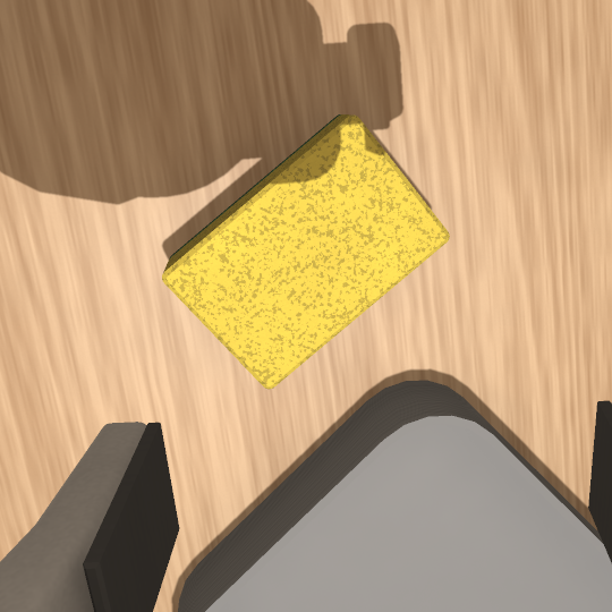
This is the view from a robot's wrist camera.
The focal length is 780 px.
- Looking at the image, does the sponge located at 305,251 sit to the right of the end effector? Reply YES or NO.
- NO
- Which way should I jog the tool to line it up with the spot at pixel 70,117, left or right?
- Left
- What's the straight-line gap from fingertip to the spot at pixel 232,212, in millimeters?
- About 213 mm
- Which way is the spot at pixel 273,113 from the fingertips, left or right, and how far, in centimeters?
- Left 4.2 cm
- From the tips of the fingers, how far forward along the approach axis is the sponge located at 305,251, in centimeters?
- About 20.0 cm
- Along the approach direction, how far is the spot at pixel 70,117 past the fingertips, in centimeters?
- About 23.2 cm
